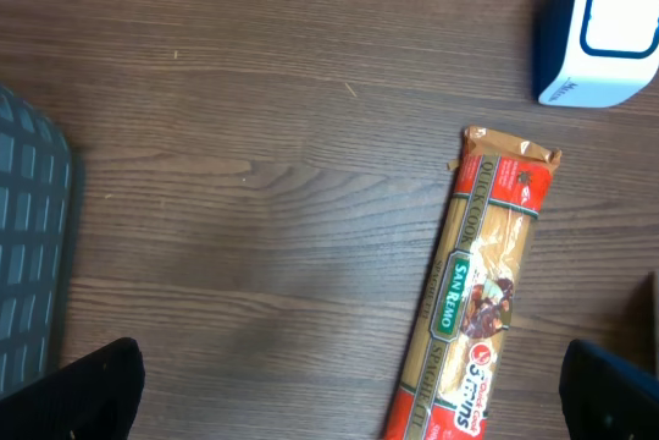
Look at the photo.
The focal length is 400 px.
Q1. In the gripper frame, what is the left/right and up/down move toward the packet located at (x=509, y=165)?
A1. To line the gripper up with the packet located at (x=509, y=165) in its own frame, it should move 147 millimeters to the right and 40 millimeters down.

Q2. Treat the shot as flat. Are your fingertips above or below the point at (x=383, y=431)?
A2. The fingertips appear above the point at (x=383, y=431) in the shot.

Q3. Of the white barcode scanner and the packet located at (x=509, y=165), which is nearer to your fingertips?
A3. Looking at the white barcode scanner and the packet located at (x=509, y=165), the one closer to the robot's fingers is the packet.

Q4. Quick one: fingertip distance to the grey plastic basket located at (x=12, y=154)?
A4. From the end effector fingertips to the grey plastic basket it is 294 millimeters.

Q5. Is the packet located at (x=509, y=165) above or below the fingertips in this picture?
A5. The packet located at (x=509, y=165) appears above the fingertips in the picture.

